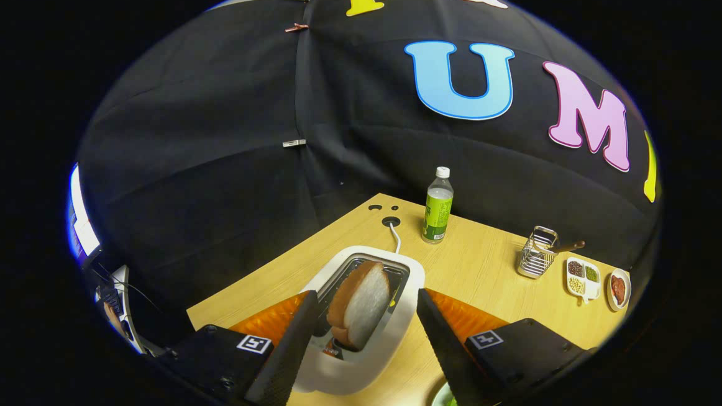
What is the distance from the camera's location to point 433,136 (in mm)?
573

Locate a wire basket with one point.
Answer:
(536, 254)

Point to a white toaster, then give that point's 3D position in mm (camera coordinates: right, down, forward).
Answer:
[401, 310], at (37, 115, 164)

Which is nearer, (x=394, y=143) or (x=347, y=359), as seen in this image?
(x=347, y=359)

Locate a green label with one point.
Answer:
(438, 207)

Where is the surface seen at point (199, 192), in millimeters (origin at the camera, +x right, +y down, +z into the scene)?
(-555, -52, 539)

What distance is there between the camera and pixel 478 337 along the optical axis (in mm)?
59

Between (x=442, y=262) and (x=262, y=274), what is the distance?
1.432ft

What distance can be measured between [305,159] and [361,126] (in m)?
0.29

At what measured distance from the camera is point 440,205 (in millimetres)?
437

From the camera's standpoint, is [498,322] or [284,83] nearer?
[498,322]

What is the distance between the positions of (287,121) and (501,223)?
0.89m

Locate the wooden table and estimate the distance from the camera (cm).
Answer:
[481,260], 41.3 cm

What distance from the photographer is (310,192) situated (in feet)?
3.00

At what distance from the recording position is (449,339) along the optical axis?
71 millimetres

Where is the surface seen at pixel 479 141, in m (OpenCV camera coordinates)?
(0.335, -0.206, 0.489)

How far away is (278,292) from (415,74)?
768mm

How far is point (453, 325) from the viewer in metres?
0.08

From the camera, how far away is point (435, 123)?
1.796ft

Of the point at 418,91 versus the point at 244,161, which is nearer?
the point at 418,91

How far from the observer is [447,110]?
50.1 centimetres
